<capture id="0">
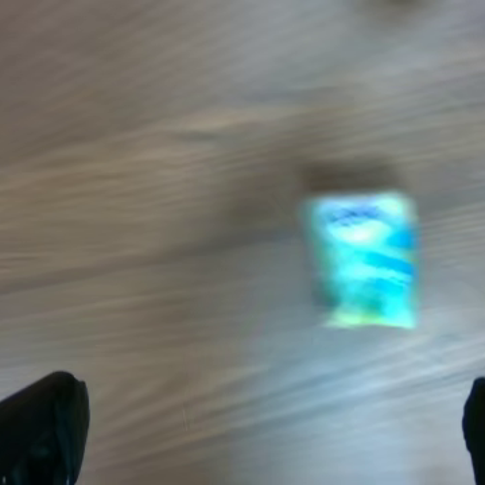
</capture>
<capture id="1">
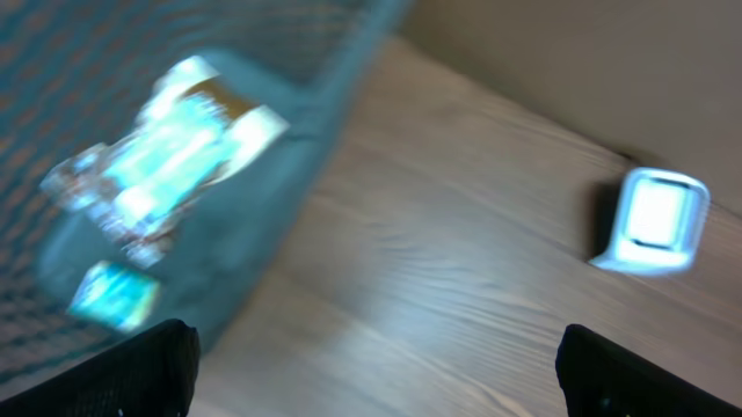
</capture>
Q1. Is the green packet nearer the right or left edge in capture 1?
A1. Left.

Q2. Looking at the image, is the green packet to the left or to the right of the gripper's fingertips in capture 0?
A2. Right.

